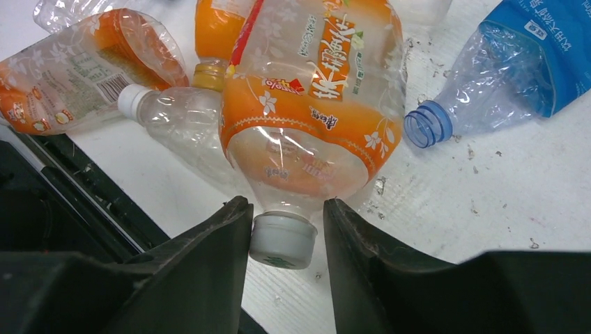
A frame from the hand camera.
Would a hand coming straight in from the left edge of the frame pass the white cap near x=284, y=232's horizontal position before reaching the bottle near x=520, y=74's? yes
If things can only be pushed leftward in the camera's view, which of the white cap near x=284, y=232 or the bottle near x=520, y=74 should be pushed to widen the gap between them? the white cap
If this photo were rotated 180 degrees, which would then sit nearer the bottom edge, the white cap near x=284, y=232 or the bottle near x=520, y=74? the bottle
